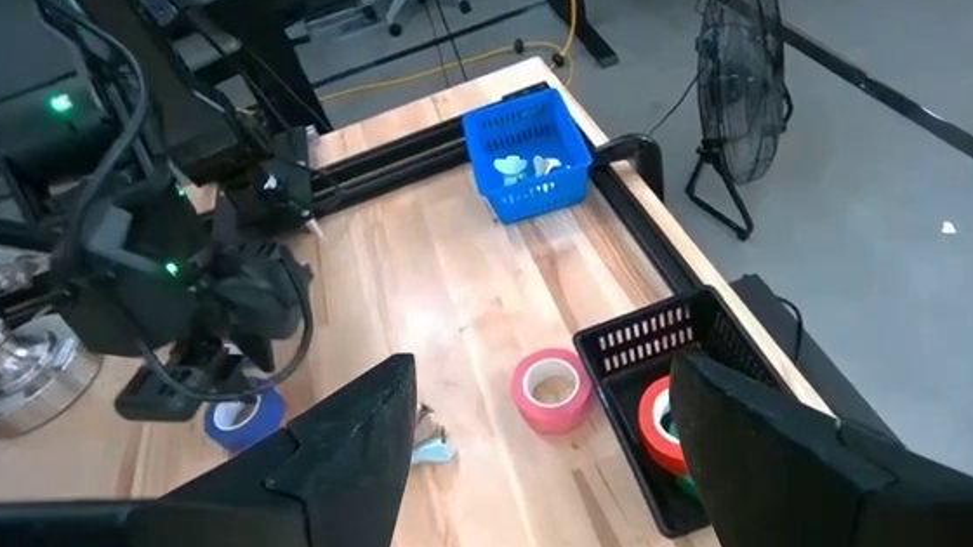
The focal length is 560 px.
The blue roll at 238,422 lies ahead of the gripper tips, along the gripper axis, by 30.5 centimeters.
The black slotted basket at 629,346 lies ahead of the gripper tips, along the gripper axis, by 29.0 centimeters.
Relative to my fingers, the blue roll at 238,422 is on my left.
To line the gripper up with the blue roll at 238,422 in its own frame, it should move 23.1 centimeters left and 22.8 centimeters down.
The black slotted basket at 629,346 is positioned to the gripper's right.
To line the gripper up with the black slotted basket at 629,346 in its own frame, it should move 9.2 centimeters right and 14.6 centimeters down.
